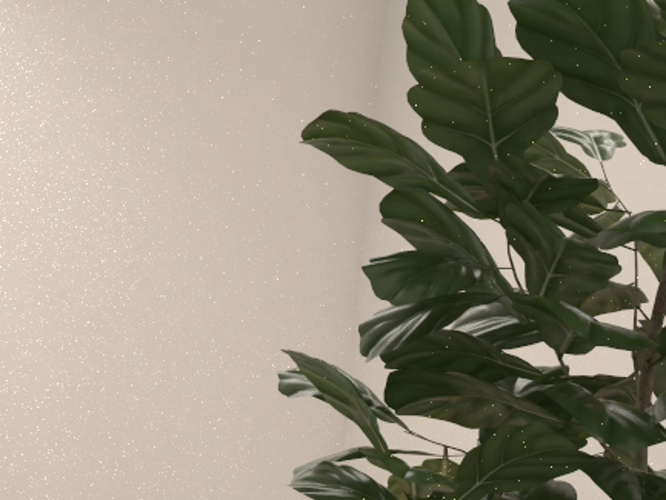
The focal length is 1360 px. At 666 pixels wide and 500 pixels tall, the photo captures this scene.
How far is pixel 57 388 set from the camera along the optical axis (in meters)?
3.16

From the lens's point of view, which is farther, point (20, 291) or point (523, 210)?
point (20, 291)

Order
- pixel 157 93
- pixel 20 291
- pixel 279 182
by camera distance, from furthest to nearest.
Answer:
pixel 279 182 > pixel 157 93 > pixel 20 291

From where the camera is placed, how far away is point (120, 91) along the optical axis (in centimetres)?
335

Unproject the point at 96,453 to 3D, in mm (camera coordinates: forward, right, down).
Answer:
(3238, -570, 489)

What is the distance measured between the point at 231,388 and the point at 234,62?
2.83 ft

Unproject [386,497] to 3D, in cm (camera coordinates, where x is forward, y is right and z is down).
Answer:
(76, 3, 14)

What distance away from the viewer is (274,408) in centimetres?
369

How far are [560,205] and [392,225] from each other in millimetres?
140

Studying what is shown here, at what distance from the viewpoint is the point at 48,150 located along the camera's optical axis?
3176mm

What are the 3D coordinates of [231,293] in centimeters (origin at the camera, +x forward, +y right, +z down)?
(359, -27, 11)

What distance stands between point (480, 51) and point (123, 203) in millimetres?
2598

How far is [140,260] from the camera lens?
133 inches

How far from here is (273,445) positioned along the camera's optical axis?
3681mm

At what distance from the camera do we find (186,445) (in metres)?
3.45

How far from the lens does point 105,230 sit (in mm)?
3290

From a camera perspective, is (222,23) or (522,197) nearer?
(522,197)

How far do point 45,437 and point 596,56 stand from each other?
252cm

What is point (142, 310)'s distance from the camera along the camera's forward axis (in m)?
3.36

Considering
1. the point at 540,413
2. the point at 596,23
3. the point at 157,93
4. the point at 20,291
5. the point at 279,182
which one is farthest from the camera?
the point at 279,182

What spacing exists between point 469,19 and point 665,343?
0.22 metres
